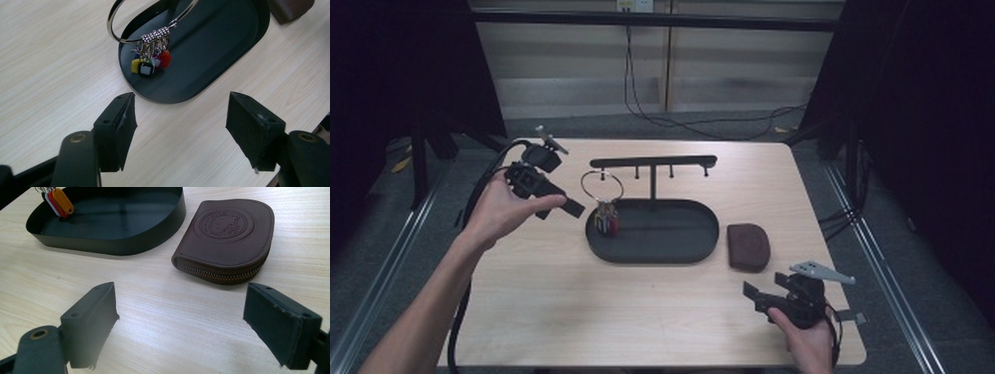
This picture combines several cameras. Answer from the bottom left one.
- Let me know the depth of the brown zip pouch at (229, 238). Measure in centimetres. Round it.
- 16 centimetres.
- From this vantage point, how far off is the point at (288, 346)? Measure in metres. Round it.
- 0.07 metres.
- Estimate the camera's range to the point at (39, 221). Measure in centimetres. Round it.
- 33 centimetres.
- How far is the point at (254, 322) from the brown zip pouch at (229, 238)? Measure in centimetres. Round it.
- 10 centimetres.
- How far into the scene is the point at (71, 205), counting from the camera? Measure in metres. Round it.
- 0.32 metres.
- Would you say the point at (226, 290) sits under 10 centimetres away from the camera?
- Nope.
